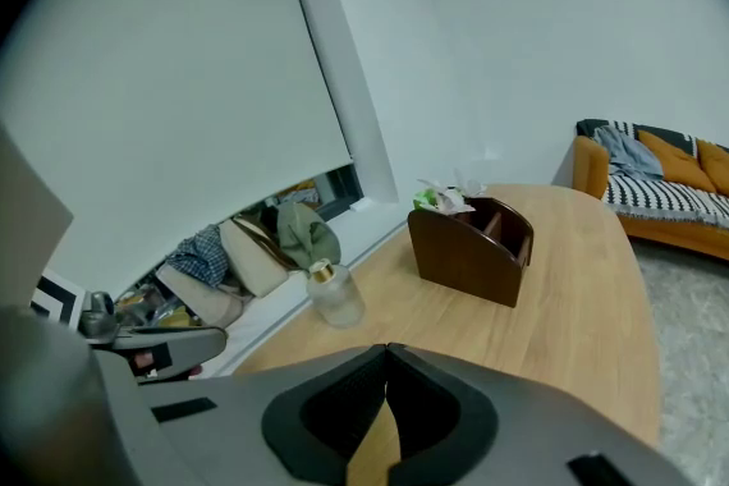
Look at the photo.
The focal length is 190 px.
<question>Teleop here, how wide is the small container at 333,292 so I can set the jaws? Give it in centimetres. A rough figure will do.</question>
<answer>About 7 cm across.</answer>
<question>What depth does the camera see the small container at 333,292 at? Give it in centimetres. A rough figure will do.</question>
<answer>It's 25 cm away.</answer>
